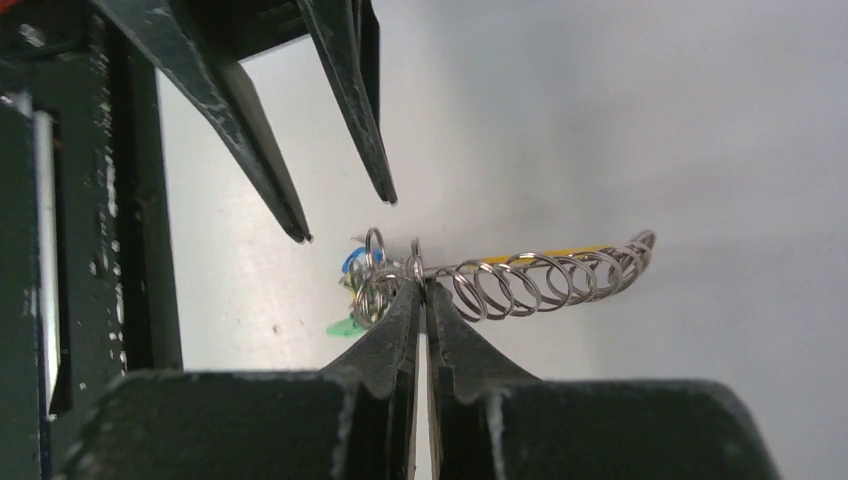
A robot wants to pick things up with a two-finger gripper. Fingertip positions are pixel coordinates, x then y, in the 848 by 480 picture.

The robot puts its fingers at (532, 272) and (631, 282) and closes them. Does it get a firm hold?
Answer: No

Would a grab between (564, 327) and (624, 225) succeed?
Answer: Yes

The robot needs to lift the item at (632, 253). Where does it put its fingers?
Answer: [[592, 235], [618, 310]]

